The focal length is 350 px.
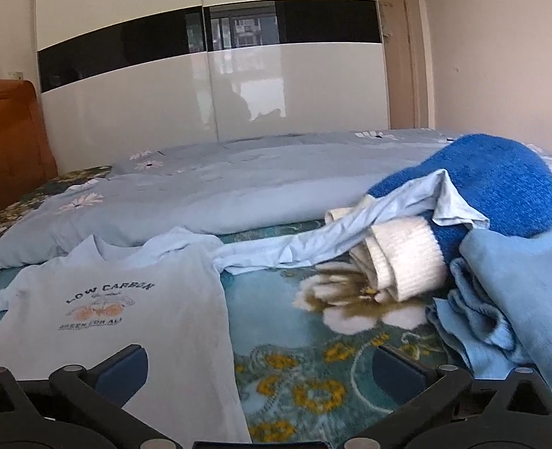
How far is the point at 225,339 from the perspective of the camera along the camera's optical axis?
30.1 centimetres

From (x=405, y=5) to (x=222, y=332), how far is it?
4048 millimetres

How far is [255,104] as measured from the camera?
1944 mm

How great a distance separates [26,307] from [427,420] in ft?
1.70

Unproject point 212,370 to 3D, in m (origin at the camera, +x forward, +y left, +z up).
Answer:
(0.263, 0.052, -0.118)

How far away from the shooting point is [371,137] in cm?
139.8

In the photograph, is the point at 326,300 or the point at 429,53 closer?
the point at 326,300

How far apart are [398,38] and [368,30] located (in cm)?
178.9

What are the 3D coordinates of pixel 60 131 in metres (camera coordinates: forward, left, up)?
(1.813, 1.318, 0.613)

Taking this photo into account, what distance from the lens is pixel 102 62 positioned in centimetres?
174.4

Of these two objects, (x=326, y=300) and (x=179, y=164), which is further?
(x=179, y=164)

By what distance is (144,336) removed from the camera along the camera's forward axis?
31.9 centimetres

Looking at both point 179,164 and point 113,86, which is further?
point 113,86

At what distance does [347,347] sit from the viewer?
284 mm

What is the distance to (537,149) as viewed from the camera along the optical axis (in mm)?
876

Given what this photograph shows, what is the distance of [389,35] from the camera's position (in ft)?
10.54

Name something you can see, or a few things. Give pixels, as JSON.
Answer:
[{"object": "pale blue duvet", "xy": [234, 182]}]

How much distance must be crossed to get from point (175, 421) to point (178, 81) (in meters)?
1.96
